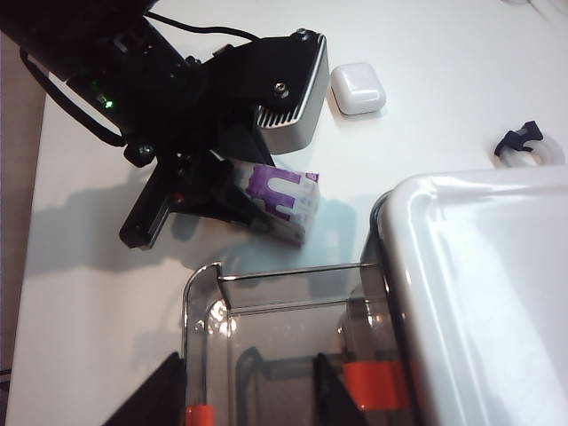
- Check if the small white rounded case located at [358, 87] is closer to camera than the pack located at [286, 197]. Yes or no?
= No.
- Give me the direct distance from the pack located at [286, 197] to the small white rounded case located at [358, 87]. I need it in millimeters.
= 161
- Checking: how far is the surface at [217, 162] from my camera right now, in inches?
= 9.5
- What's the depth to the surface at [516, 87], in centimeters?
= 40.0
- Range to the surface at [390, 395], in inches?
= 5.4
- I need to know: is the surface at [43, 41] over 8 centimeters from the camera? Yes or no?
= Yes.
